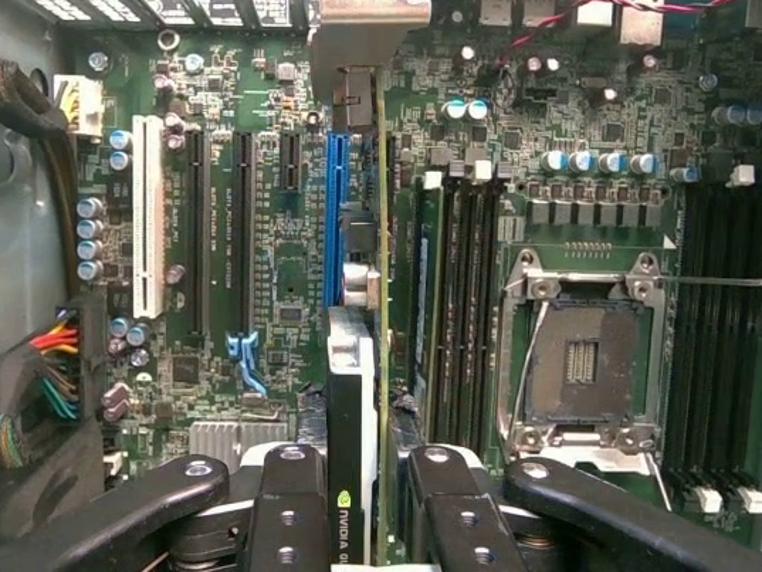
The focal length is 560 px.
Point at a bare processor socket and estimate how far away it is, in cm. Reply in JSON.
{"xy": [579, 366], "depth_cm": 25.8}
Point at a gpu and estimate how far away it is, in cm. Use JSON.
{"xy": [352, 386], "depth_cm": 13.1}
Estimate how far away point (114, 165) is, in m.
0.239
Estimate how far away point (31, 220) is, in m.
0.224
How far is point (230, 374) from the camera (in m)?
0.256
